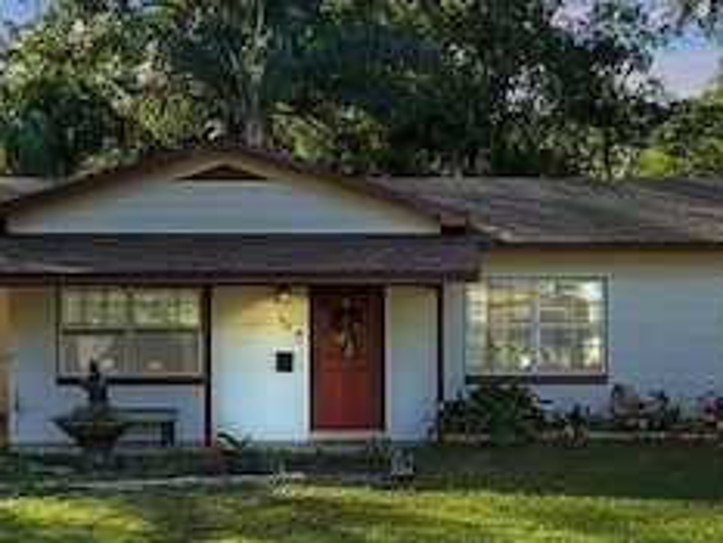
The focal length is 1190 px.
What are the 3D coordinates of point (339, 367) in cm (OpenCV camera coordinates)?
(-29, 128, 1580)

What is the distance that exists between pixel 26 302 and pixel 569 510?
7989mm

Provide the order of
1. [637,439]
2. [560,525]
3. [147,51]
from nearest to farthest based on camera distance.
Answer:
[560,525] → [637,439] → [147,51]

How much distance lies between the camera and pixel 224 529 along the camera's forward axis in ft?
32.0

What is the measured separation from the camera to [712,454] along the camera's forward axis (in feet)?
45.2

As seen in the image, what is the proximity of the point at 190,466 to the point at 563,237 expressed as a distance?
5958 millimetres

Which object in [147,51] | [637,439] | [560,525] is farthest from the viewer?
[147,51]

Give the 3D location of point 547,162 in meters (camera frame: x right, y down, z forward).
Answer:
(4.17, -2.42, 26.96)

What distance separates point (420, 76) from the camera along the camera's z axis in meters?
23.4

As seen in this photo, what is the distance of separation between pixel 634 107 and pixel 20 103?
13510mm

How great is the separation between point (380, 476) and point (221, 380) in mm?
3722

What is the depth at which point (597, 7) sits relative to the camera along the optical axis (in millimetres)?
27419

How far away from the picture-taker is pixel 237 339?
50.7 ft

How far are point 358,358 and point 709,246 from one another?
15.9 ft

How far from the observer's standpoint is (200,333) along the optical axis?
50.4ft

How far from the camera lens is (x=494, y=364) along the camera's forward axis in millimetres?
16170

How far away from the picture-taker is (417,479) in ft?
40.1

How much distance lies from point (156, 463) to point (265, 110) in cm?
1103

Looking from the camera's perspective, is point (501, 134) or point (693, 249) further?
point (501, 134)

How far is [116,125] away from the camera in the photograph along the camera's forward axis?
78.7 feet

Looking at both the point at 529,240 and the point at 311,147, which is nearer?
the point at 529,240

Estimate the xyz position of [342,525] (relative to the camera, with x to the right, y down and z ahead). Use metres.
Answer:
(-0.16, 2.12, 9.84)

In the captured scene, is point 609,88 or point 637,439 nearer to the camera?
point 637,439
